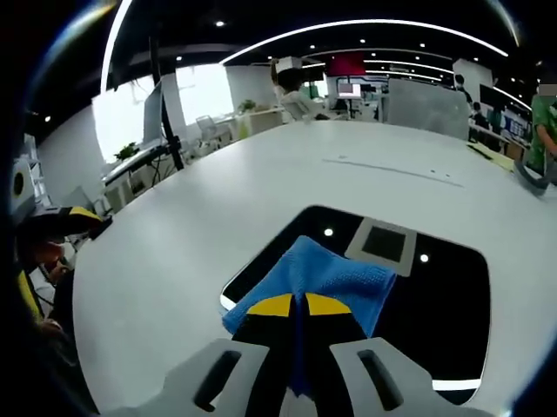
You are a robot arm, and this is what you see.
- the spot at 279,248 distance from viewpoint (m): 0.177
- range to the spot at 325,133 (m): 0.605
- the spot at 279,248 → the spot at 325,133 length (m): 0.553
